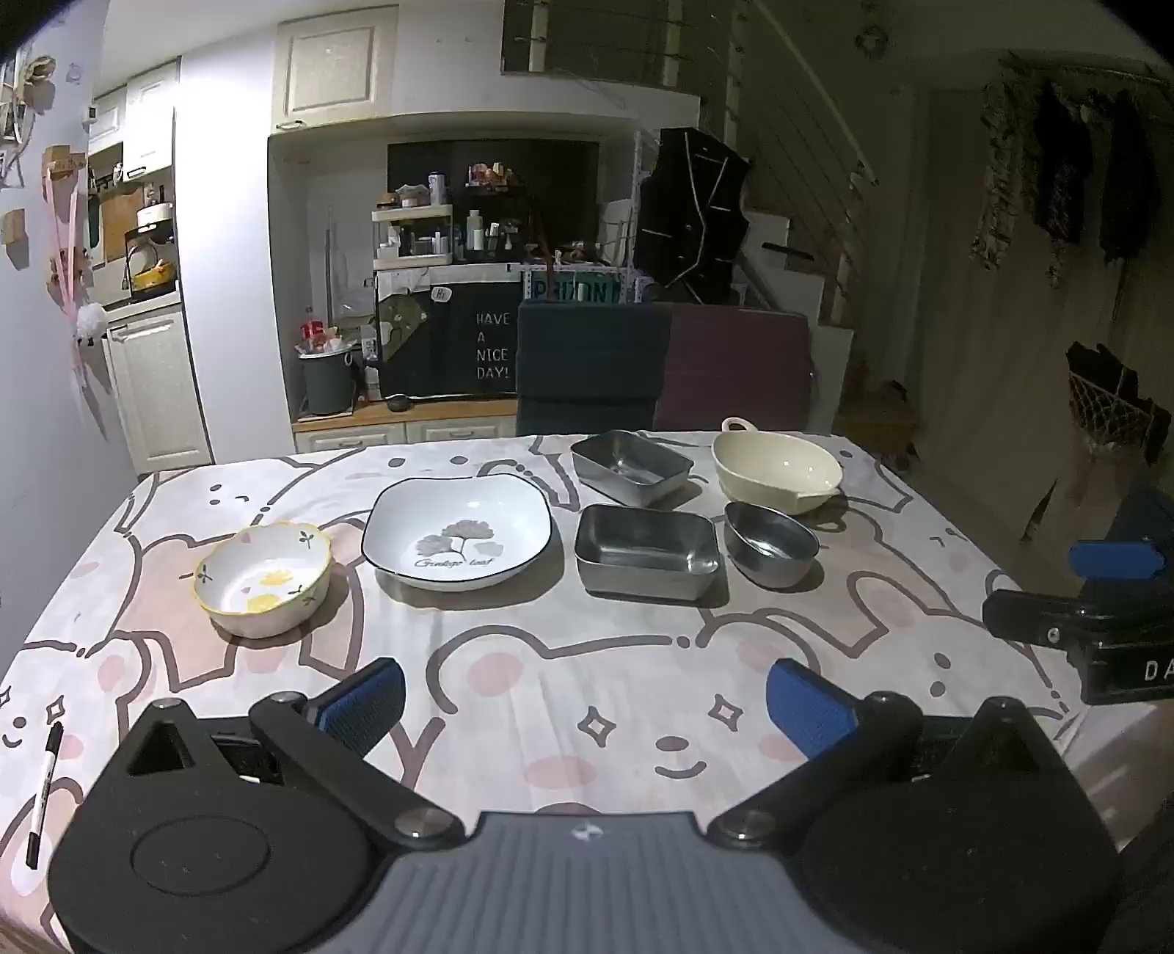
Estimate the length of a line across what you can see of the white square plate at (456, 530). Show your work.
True size ≈ 19.4 cm
Edge pixels: (363, 537), (551, 530)
Apparent size = √((551 - 363)² + (537 - 530)²) = 188 px
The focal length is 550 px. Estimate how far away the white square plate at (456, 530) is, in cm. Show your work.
Distance from the camera = focal length × true size / apparent size = 550 × 19.4 / 188 = 56.8 cm
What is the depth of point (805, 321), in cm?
217.5
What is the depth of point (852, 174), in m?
1.931
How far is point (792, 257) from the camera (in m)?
2.115
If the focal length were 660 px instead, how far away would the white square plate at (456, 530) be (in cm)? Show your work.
Distance from the camera = focal length × true size / apparent size = 660 × 19.4 / 188 = 68.1 cm
